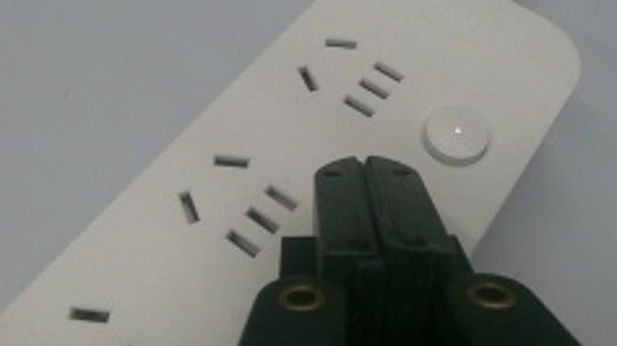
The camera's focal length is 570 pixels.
Can you tell whether the round button is broader than 2.7 cm? Answer in JSON.
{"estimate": false}
What's the camera's distance to the power strip (cm)? Answer in JSON.
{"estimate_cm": 13.6}
Give me the range from the camera to the round button. (Unit: cm) Answer in JSON.
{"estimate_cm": 12.6}
